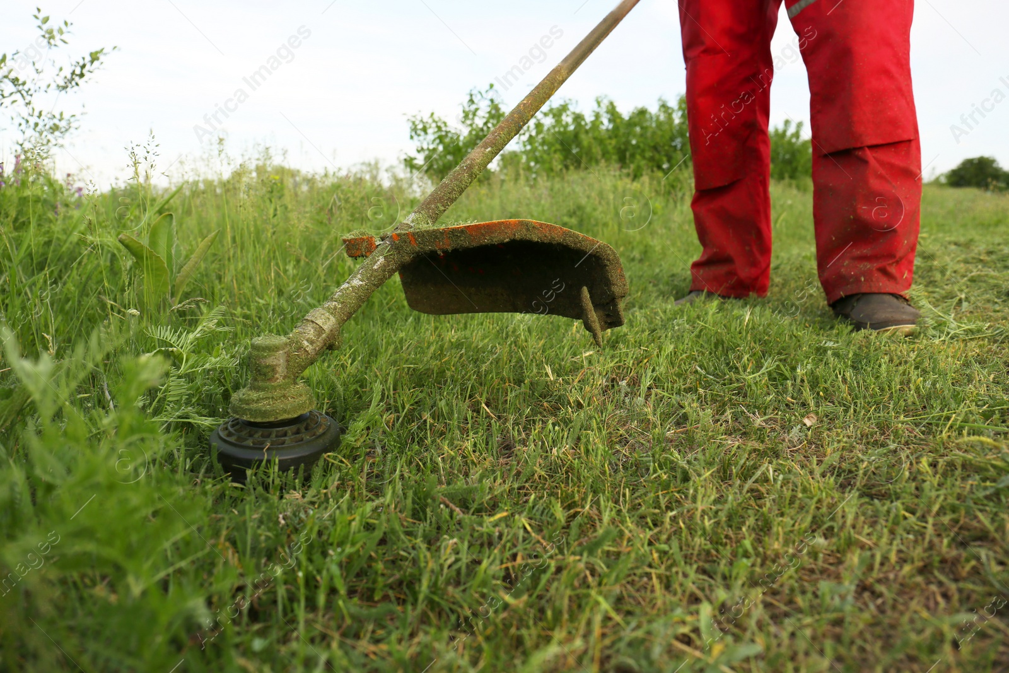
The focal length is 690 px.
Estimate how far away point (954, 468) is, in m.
0.707
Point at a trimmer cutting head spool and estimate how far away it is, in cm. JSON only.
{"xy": [275, 443], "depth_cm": 68.5}
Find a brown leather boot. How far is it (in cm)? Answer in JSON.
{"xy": [878, 312], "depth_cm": 109.9}
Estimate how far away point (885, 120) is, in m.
1.081
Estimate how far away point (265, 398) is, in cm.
68.3
